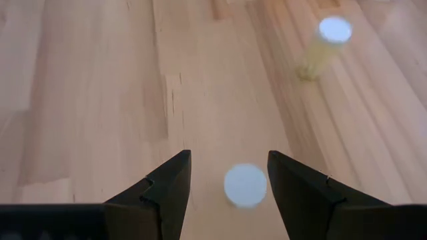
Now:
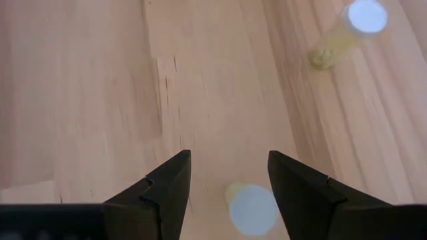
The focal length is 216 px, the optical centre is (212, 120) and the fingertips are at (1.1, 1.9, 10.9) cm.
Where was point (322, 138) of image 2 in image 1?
[314, 140]
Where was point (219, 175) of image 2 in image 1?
[218, 173]
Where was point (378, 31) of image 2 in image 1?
[346, 39]
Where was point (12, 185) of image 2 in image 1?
[31, 182]
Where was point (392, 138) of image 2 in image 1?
[381, 140]
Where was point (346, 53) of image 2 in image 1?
[325, 61]
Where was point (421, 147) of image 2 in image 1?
[410, 148]
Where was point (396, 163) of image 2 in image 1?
[388, 163]
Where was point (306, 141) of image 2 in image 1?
[299, 143]
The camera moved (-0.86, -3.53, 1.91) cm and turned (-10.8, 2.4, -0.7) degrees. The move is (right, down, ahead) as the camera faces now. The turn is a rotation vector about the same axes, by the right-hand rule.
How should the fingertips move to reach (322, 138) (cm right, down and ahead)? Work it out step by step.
In image 1: (314, 140)
Lens distortion: small
Without the rotation = (314, 140) rotated by (10.8, -2.4, 0.7) degrees = (303, 100)
Disparity in y = 100 - 138 = -38 px
Pixels from centre = 100 - 120 = -20 px
Depth = (focal length * move down - pixels from centre * move ahead) / disparity = (216 * (-3.53) - (-20) * 1.91) / (-38) = (-762.48 - (-38.2)) / (-38) = -724.28 / (-38) = 19.1 cm
Right of the camera: about 9.9 cm
Down from the camera: about 1.6 cm
From the fingertips = (right, down, depth) - fingertips = (9.9, 1.6, 19.1) - (1.1, 1.9, 10.9) = (8.8, -0.3, 8.2) cm
Between the fingers? no
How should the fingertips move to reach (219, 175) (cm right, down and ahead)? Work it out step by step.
In image 1: (218, 173)
Lens distortion: small
Without the rotation = (218, 173) rotated by (10.8, -2.4, 0.7) degrees = (208, 131)
Disparity in y = 131 - 175 = -44 px
Pixels from centre = 131 - 120 = 11 px
Depth = (focal length * move down - pixels from centre * move ahead) / disparity = (216 * (-3.53) - 11 * 1.91) / (-44) = (-762.48 - 21.01) / (-44) = -783.49 / (-44) = 17.8 cm
Right of the camera = (x - centre x) * depth / focal length = (219 - 212) * 17.8 / 216 = 0.6 cm
Down from the camera = (y - centre y) * depth / focal length = (175 - 120) * 17.8 / 216 = 4.5 cm
From the fingertips = (right, down, depth) - fingertips = (0.6, 4.5, 17.8) - (1.1, 1.9, 10.9) = (-0.5, 2.6, 6.9) cm
Between the fingers? no
